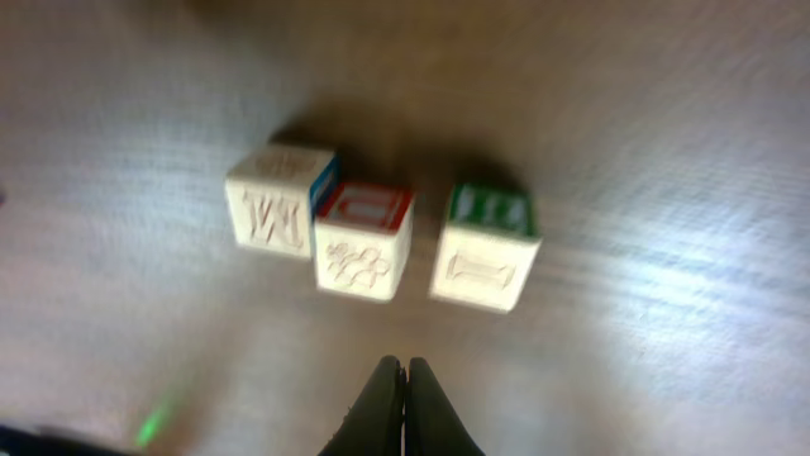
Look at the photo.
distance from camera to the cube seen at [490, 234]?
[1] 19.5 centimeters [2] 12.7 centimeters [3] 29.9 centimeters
2
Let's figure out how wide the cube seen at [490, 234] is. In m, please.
0.030 meters
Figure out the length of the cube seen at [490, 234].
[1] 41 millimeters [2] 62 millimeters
1
